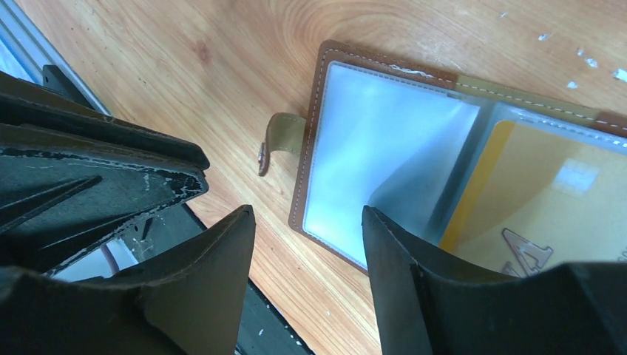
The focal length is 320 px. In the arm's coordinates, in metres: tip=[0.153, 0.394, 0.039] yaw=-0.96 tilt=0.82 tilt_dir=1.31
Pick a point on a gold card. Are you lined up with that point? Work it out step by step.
Gold card: at (538, 218)
Going straight down, the gripper lands at: (322, 201)
Offset right in the image ~ 0.092 m
Offset up in the image ~ 0.015 m (as if seen from straight overhead; perspective puts the point's pixel below the landing spot)
Image right, in the arm's axes = (cos(yaw), sin(yaw)) = (cos(-0.96), sin(-0.96)) = (0.574, -0.819)
Image up, in the arm's axes = (-sin(yaw), cos(yaw)) = (0.819, 0.574)
Move = offset right * image right + offset up * image up = 0.092 * (0.574, -0.819) + 0.015 * (0.819, 0.574) = (0.065, -0.067) m
New position = tip + move = (0.153, 0.394) + (0.065, -0.067) = (0.218, 0.327) m
Length of the move = sqrt(0.065**2 + (-0.067)**2) = 0.093 m
Lined up (within 0.02 m)? 0.093 >= 0.02, so no
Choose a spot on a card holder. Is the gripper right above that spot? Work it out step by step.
Card holder: at (392, 132)
Going straight down, the gripper lands at: (322, 201)
Offset right in the image ~ 0.037 m
Offset up in the image ~ 0.039 m
Image right, in the arm's axes = (cos(yaw), sin(yaw)) = (cos(-0.96), sin(-0.96)) = (0.574, -0.819)
Image up, in the arm's axes = (-sin(yaw), cos(yaw)) = (0.819, 0.574)
Move = offset right * image right + offset up * image up = 0.037 * (0.574, -0.819) + 0.039 * (0.819, 0.574) = (0.053, -0.008) m
New position = tip + move = (0.153, 0.394) + (0.053, -0.008) = (0.206, 0.386) m
Length of the move = sqrt(0.053**2 + (-0.008)**2) = 0.054 m
Lined up (within 0.02 m)? 0.054 >= 0.02, so no
